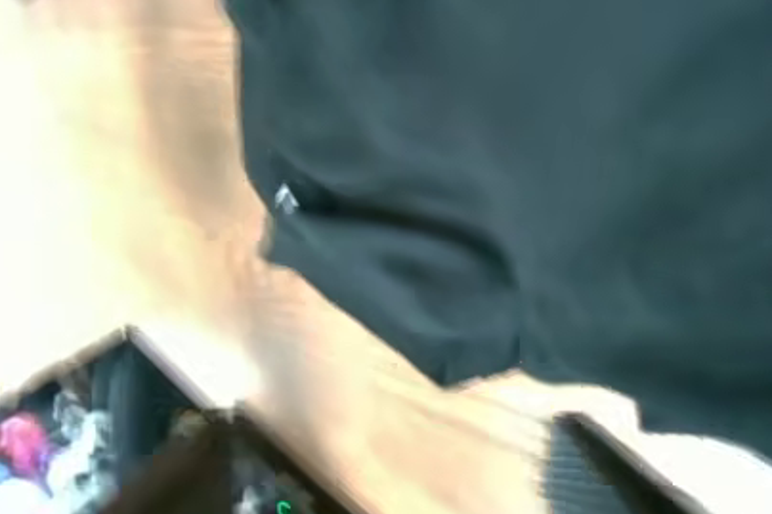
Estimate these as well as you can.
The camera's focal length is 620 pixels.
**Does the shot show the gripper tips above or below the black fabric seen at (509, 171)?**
Below.

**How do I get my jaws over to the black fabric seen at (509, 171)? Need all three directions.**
35 mm right, 6 mm up and 104 mm forward.

